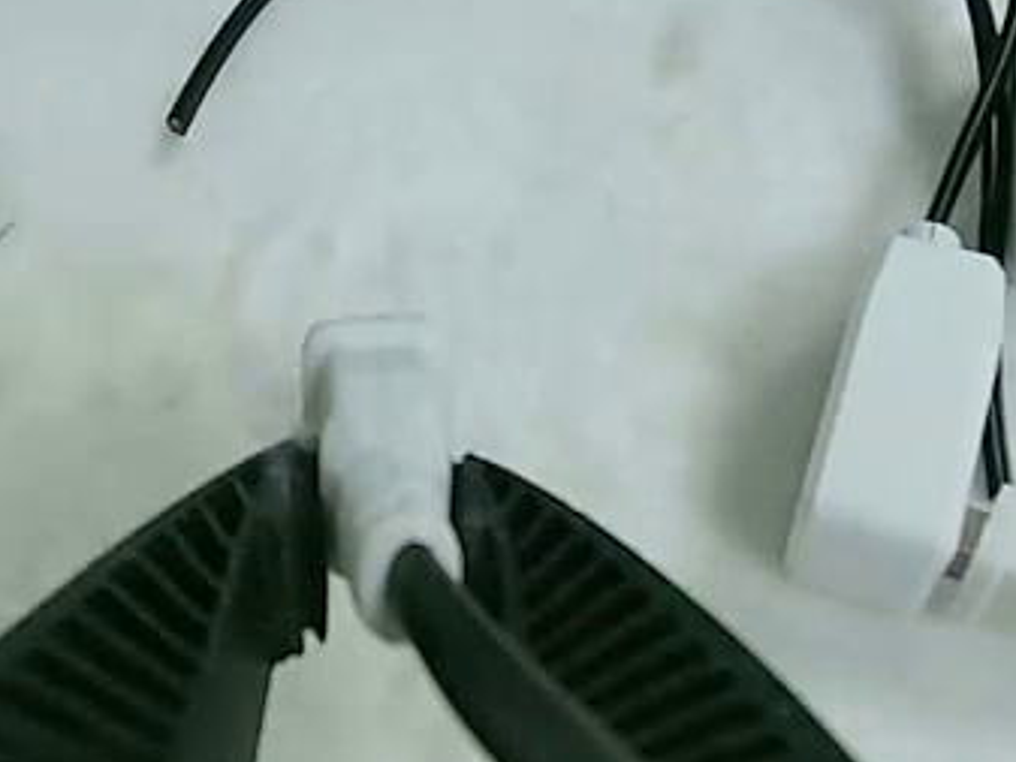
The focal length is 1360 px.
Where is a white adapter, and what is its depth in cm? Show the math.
Location: (896, 444)
Opposite edges: (857, 599), (958, 237)
Apparent span = √((958 - 857)² + (599 - 237)²) = 376 px
Real span ≈ 5.7 cm
Distance = focal length · real span / apparent span = 1360 · 5.7 / 376 = 20.6 cm
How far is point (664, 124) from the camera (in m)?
0.257
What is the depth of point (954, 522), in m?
0.189
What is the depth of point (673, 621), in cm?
10.4
